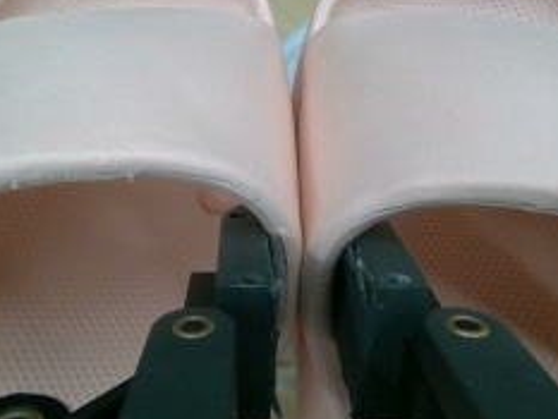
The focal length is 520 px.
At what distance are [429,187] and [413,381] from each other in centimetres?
3.1

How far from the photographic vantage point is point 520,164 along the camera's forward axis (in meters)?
0.085

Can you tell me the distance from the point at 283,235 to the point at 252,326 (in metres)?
0.020

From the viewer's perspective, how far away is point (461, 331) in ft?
0.234

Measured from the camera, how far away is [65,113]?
0.092 meters

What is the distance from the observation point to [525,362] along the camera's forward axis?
64mm

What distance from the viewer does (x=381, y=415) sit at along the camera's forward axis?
82mm

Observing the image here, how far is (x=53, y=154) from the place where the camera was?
0.085 meters

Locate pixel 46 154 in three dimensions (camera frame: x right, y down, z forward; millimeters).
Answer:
(-39, -9, 85)

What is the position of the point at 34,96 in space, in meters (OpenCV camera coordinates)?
(-0.045, -0.021, 0.095)

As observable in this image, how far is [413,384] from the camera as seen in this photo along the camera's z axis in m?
0.078

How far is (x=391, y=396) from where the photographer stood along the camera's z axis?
0.265 ft

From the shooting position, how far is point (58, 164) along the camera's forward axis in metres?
0.085

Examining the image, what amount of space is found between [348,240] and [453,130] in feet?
0.088

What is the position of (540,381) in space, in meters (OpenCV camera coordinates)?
(0.030, 0.020, 0.060)
